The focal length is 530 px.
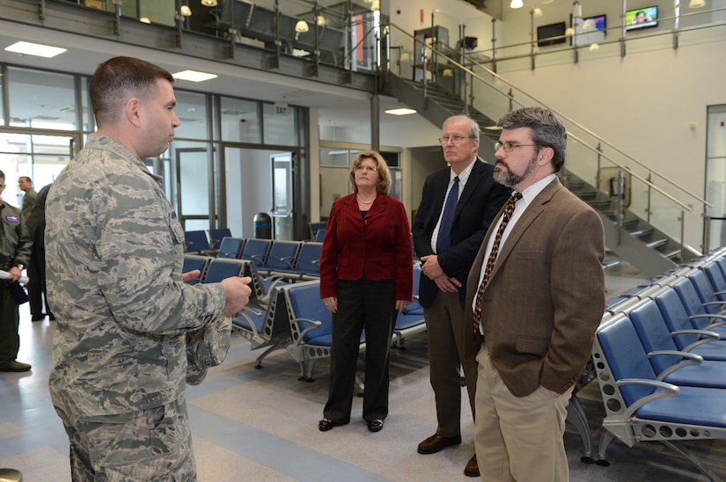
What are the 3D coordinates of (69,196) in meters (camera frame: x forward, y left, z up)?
(1.35, 0.75, 0.11)

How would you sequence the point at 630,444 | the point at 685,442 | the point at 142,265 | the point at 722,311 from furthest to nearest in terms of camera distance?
the point at 722,311 > the point at 685,442 > the point at 630,444 > the point at 142,265

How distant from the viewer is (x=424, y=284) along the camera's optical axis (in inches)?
116

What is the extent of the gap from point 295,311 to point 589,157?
7.15m

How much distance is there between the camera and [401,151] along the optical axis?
16.0m

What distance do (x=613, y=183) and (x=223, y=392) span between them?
24.6ft

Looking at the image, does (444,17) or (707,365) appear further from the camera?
(444,17)

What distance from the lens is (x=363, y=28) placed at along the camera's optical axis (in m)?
10.8

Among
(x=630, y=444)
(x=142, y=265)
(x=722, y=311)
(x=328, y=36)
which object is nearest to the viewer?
(x=142, y=265)

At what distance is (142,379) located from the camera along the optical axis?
140 centimetres

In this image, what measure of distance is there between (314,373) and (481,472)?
2.63 meters

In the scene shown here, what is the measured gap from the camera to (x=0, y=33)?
6348mm

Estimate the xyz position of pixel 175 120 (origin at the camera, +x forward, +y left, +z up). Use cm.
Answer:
(156, 55, 35)

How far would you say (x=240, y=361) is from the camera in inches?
195

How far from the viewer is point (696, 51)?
35.0 ft

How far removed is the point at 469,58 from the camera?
12.1m

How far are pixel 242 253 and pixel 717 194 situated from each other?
371 inches

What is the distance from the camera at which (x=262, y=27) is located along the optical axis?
8.94 m

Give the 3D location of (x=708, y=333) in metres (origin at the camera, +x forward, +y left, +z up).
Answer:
(3.13, -2.05, -0.55)

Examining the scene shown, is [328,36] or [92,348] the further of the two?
[328,36]

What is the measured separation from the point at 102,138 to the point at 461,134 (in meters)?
1.82

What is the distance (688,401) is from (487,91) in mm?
9320

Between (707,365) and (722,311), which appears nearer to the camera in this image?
(707,365)
